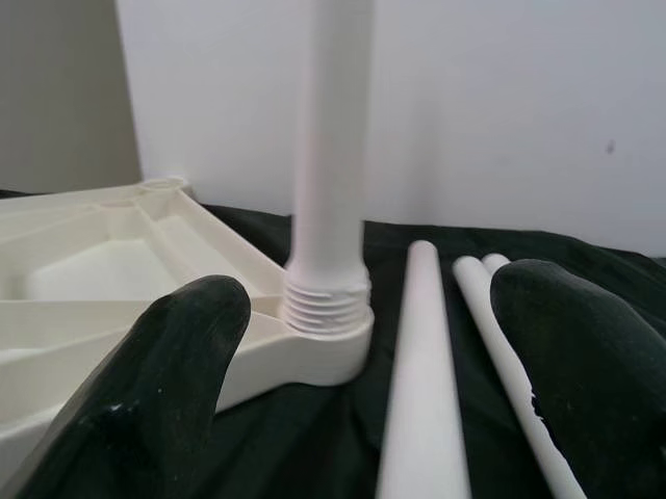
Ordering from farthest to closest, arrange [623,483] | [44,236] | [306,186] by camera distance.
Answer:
[44,236], [306,186], [623,483]

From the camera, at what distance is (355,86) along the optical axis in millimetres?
191

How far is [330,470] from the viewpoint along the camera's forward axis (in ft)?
0.642

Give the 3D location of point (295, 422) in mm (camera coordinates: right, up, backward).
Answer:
(-20, -95, -221)

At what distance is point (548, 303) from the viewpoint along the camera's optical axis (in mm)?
79

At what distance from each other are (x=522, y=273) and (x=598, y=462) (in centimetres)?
3.6

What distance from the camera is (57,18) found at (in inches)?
32.15

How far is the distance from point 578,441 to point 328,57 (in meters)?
0.168

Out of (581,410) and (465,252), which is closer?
(581,410)

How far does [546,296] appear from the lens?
3.15 inches

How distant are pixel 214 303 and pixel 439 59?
42.2 centimetres

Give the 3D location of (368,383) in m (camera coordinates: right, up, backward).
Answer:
(0.021, -0.083, -0.248)

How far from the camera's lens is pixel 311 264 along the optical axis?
0.223 m

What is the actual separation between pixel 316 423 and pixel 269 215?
1.041 feet

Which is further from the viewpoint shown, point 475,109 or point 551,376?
point 475,109

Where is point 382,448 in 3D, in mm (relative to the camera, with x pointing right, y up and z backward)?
(24, -102, -207)

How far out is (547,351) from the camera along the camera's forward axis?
0.080m

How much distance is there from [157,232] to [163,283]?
0.056m

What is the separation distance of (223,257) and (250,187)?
5.14 inches

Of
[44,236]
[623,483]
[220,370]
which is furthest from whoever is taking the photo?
[44,236]

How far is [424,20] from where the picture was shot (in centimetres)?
42.1

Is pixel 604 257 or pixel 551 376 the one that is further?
pixel 604 257

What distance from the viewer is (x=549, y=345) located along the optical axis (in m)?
0.079
